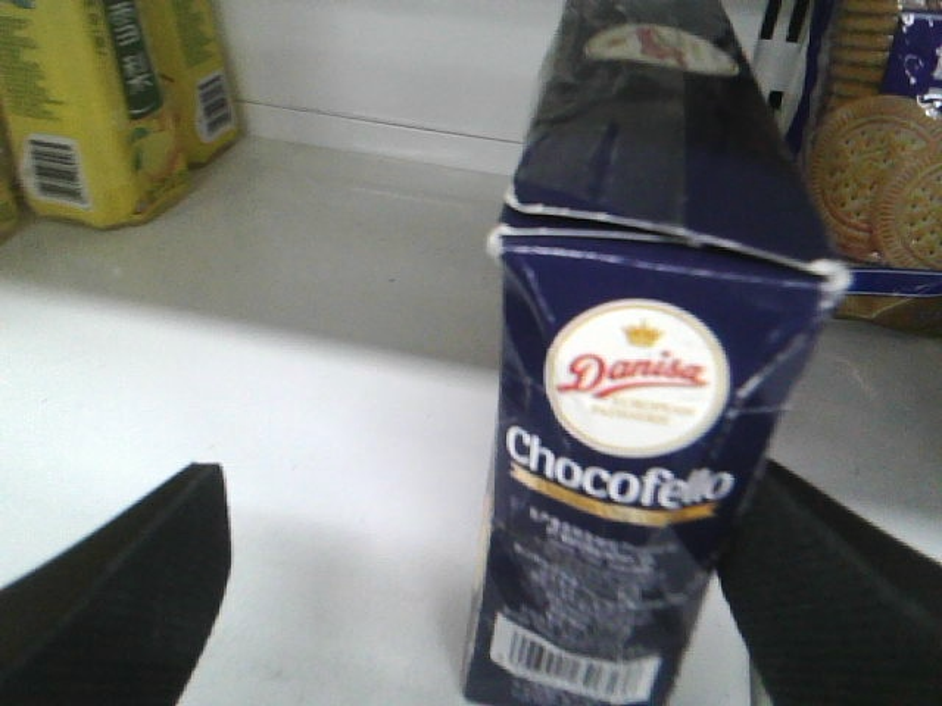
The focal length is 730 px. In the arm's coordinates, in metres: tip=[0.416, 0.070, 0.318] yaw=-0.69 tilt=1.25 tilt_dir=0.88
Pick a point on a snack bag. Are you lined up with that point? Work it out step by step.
Snack bag: at (674, 278)
Going straight down, the gripper lands at: (462, 637)
Gap right in the picture: about 0.023 m
Gap up in the picture: about -0.002 m
Picture right, in the arm's axes = (cos(yaw), sin(yaw)) = (cos(-0.69), sin(-0.69)) = (0.771, -0.637)
Picture up, in the arm's axes = (-sin(yaw), cos(yaw)) = (0.637, 0.771)
Move = gap right * picture right + gap up * picture up = 0.023 * (0.771, -0.637) + (-0.002) * (0.637, 0.771) = (0.016, -0.016) m
Goal = tip + move = (0.416, 0.070) + (0.016, -0.016) = (0.432, 0.054) m
Distance to move = sqrt(0.016^2 + (-0.016)^2) = 0.023 m
Lined up (within 0.02 m)? 0.023 >= 0.02, so no
